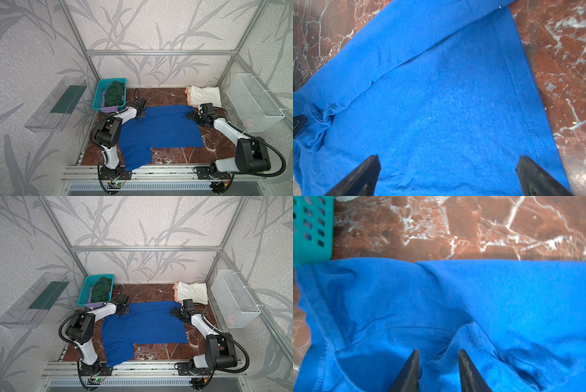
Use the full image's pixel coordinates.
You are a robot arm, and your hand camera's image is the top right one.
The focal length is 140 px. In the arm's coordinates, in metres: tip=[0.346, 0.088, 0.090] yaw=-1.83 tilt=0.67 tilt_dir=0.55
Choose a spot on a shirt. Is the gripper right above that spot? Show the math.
Shirt: at (435, 96)
Spot straight below the gripper: (479, 126)
Offset right in the picture ≈ -0.058 m
Offset up in the picture ≈ 0.029 m
Picture right, in the arm's axes = (cos(yaw), sin(yaw)) = (cos(-1.83), sin(-1.83)) = (-0.256, -0.967)
Picture up, in the arm's axes = (-sin(yaw), cos(yaw)) = (0.967, -0.256)
Move = offset right × picture right + offset up × picture up = -0.058 × (-0.256, -0.967) + 0.029 × (0.967, -0.256) = (0.043, 0.049) m
Target = tip + move = (0.346, 0.088) + (0.043, 0.049) = (0.389, 0.137) m
Length of the move = √(0.043² + 0.049²) = 0.065 m
Lined up (within 0.02 m)? 0.065 ≥ 0.02, so no
